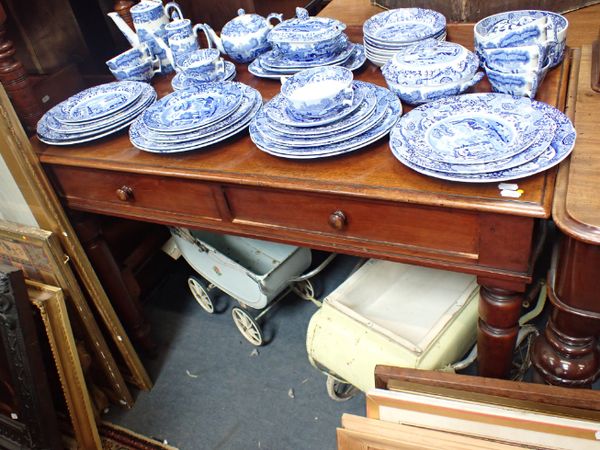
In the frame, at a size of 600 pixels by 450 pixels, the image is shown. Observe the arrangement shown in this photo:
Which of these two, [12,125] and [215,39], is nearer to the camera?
[12,125]

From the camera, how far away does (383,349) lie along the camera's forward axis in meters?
1.11

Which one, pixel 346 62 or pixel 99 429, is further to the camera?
pixel 99 429

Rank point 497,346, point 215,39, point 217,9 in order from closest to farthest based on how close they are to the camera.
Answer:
point 497,346 < point 215,39 < point 217,9

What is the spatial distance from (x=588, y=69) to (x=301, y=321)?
980 mm

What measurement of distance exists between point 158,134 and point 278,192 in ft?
0.88

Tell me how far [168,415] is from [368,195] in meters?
0.92

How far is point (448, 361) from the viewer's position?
3.67ft

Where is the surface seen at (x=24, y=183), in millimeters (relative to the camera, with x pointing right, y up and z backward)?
(-569, 86, -1122)

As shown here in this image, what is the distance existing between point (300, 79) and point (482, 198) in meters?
0.43

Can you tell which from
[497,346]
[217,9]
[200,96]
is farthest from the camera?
[217,9]

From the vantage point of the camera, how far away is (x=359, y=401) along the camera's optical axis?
135 cm

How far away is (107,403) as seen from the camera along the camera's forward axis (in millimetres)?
1463

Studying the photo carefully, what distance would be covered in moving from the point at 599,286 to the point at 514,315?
0.16 m

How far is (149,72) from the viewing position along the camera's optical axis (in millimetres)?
1289

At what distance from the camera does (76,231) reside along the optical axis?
4.13 feet

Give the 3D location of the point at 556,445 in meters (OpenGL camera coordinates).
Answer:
(0.38, -0.33, -0.80)

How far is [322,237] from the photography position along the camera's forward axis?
3.09ft

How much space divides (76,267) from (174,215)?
1.11ft

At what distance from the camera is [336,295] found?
123cm

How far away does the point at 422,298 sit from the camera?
1216 millimetres

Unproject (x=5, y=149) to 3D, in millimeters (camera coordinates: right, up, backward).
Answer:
(-587, 151, -1083)

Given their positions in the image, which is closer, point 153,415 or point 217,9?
point 153,415
